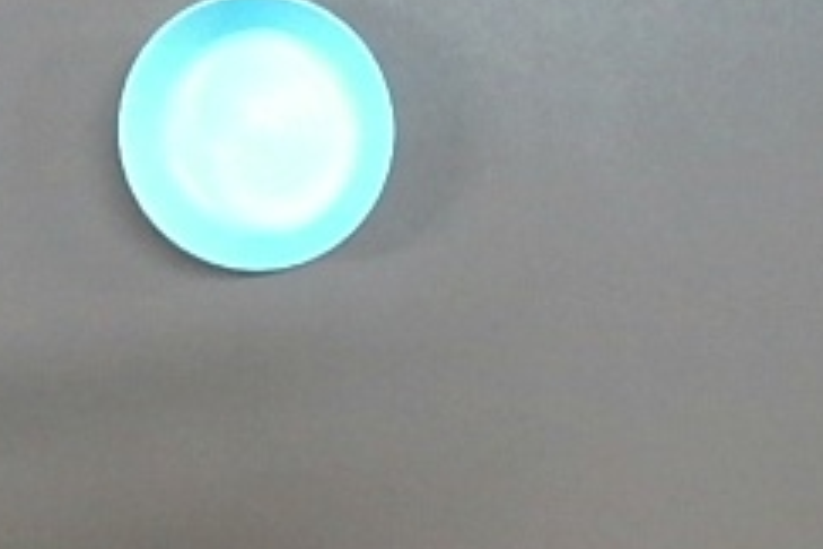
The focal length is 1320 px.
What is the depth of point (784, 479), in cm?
63.9
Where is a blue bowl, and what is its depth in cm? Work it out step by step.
Position in the image: (255, 137)
Opposite edges: (116, 132), (394, 132)
Size in pixels = 394 − 116 = 278 px
Physical size ≈ 12.2 cm
Depth = focal length × physical size ÷ size in pixels = 1320 × 12.2 ÷ 278 = 57.9 cm
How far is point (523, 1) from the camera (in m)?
0.597
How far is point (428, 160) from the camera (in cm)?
60.9
